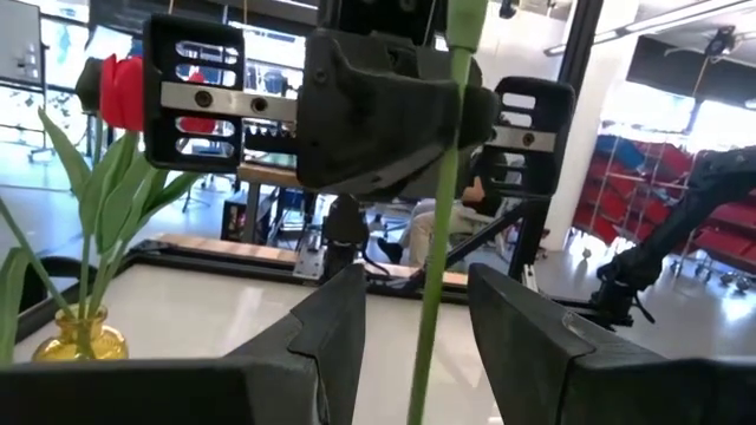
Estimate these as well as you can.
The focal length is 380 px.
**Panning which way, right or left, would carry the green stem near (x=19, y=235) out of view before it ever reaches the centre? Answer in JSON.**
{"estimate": "right"}

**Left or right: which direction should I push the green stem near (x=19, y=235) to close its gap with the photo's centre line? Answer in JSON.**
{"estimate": "right"}

